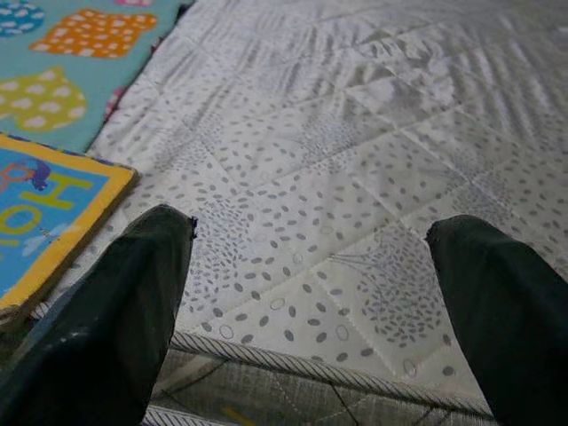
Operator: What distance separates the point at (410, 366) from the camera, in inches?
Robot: The distance from the camera to the point at (410, 366) is 9.5in.
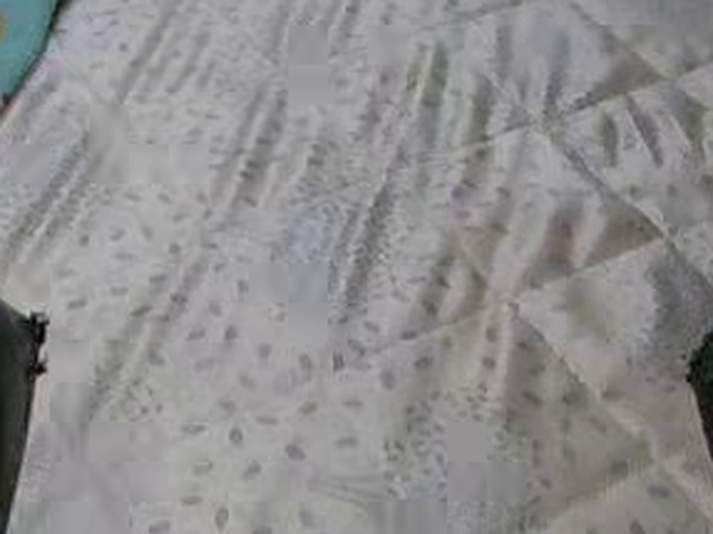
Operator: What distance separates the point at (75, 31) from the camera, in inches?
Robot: The distance from the camera to the point at (75, 31) is 22.0in.
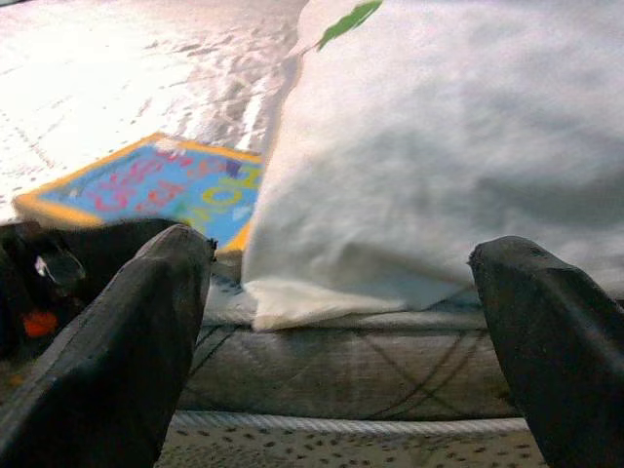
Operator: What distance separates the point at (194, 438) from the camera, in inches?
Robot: The distance from the camera to the point at (194, 438) is 9.8in.
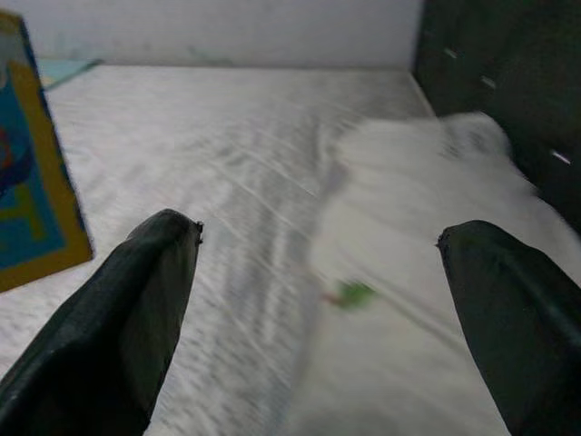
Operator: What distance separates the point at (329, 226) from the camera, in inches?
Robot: The distance from the camera to the point at (329, 226) is 19.1in.
